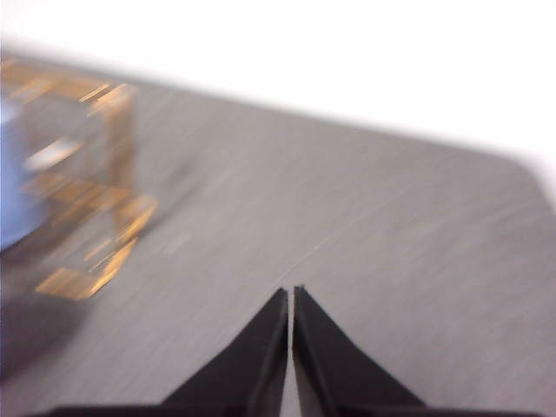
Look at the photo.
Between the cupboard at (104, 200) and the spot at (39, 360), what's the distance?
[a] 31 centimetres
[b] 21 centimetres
[b] 21 centimetres

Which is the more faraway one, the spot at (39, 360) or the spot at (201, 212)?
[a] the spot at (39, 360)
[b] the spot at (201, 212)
[b] the spot at (201, 212)

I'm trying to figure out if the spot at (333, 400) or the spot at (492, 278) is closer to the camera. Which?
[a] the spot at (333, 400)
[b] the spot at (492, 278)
[a] the spot at (333, 400)

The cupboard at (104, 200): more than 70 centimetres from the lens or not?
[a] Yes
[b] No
[b] No

